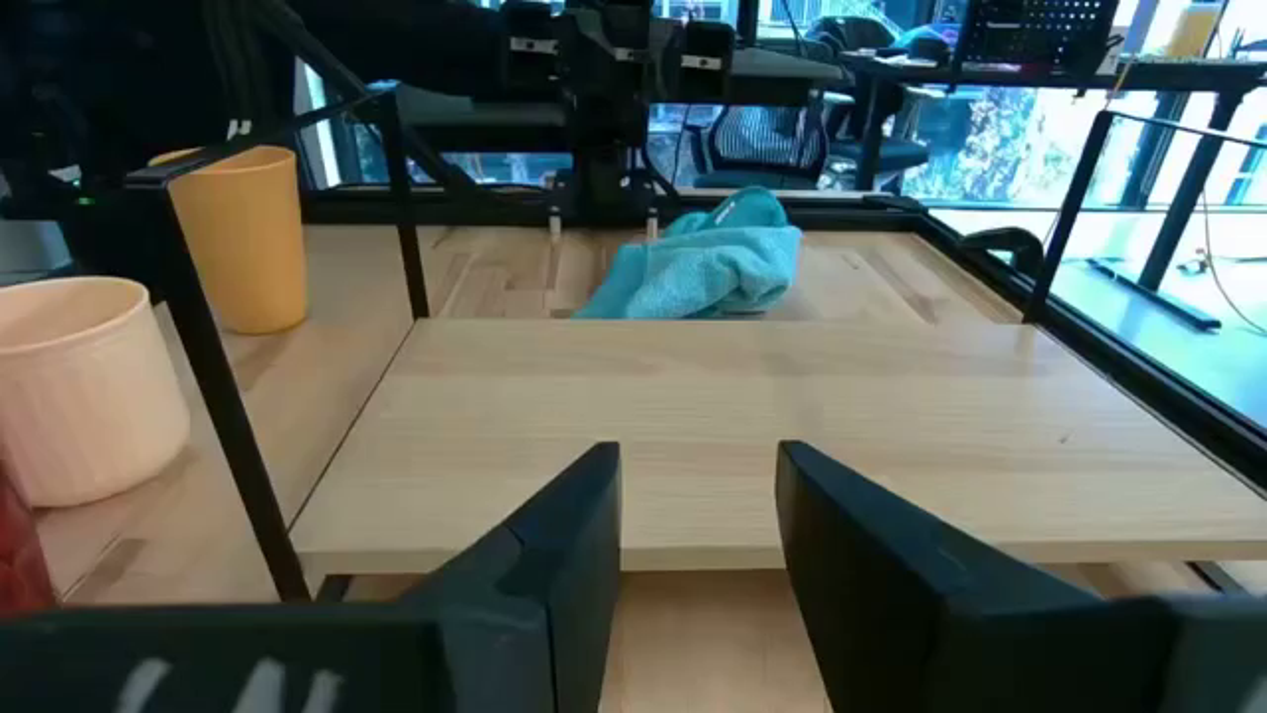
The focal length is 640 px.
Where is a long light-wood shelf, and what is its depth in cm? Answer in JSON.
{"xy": [753, 428], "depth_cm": 30.7}
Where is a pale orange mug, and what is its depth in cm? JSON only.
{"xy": [82, 387], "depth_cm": 28.4}
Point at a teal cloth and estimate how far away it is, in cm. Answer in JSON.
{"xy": [705, 268], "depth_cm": 48.1}
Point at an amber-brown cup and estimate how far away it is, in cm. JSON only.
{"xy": [250, 236], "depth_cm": 43.0}
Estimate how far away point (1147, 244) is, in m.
3.326
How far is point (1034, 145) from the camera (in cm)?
345.4
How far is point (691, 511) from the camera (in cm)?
25.2
